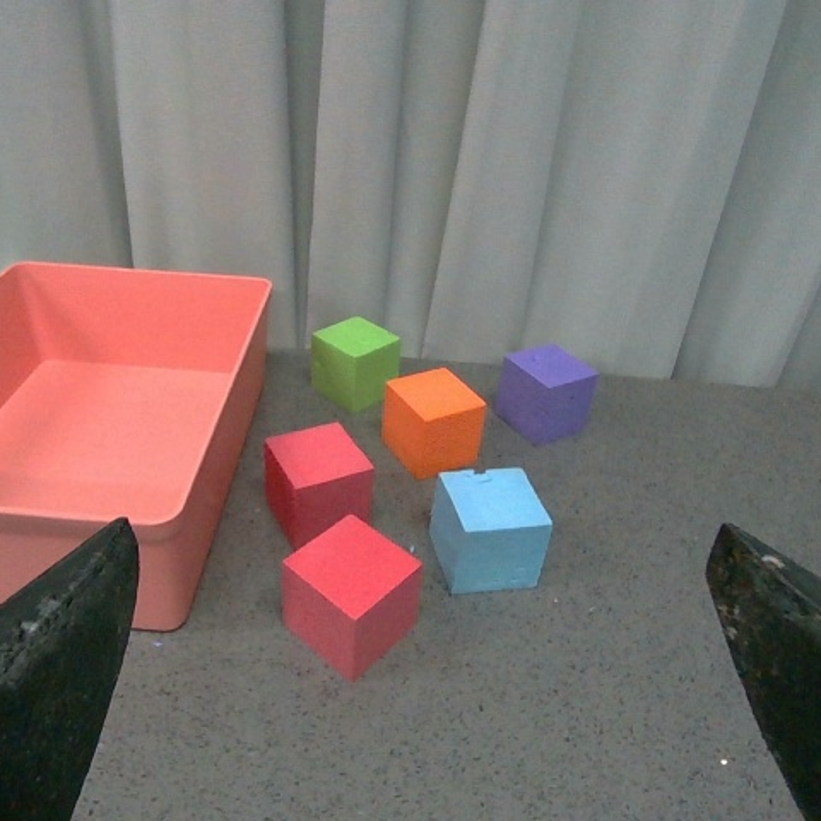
### The block located at (349,582) less wide than 180 millimeters? Yes or no?
yes

### From the camera, how far is the block located at (349,582) in mm?
389 millimeters

